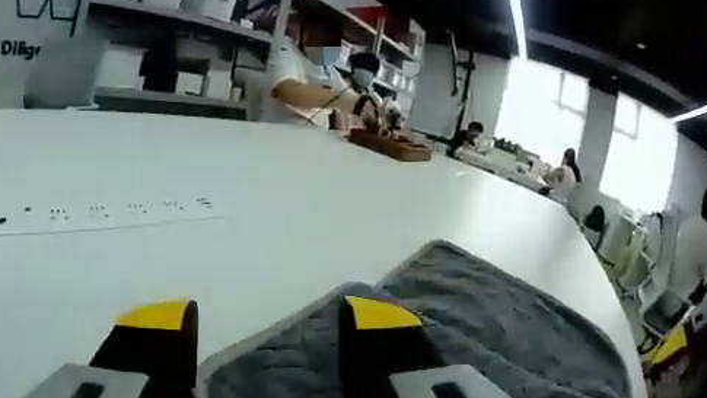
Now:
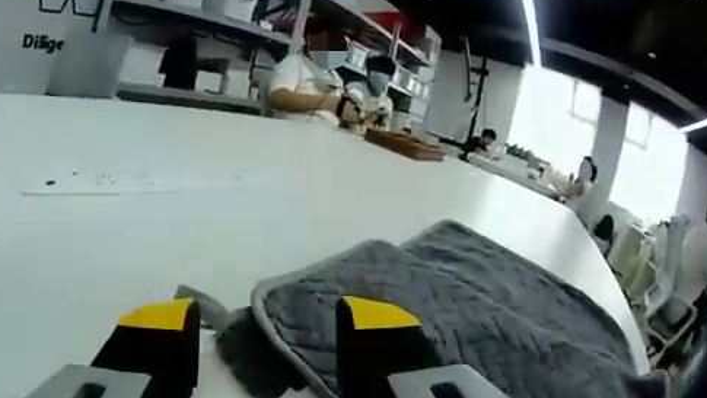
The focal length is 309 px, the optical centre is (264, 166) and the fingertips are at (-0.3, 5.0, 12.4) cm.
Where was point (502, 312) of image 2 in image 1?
[493, 362]
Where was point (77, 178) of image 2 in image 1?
[32, 214]
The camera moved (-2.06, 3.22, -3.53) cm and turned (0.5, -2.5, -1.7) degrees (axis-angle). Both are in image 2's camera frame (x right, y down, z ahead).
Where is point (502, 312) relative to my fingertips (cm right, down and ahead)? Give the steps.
Match in image 1: (493, 362)
Lens distortion: too large to triangulate
Depth ≈ 16.5 cm
Right of the camera ≈ 18.4 cm
Down from the camera ≈ 11.3 cm
Offset = (right, down, depth) - fingertips = (18.4, 11.3, 16.5) - (-0.3, 5.0, 12.4) = (18.7, 6.3, 4.1) cm
If I closed now, would that point be between the fingertips? no
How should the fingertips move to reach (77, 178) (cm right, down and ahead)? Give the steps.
Match in image 1: (32, 214)
Lens distortion: too large to triangulate
Depth ≈ 27.4 cm
Right of the camera ≈ -19.0 cm
Down from the camera ≈ 1.2 cm
Offset = (right, down, depth) - fingertips = (-19.0, 1.2, 27.4) - (-0.3, 5.0, 12.4) = (-18.7, -3.8, 15.0) cm
If I closed now, would that point be between the fingertips? no
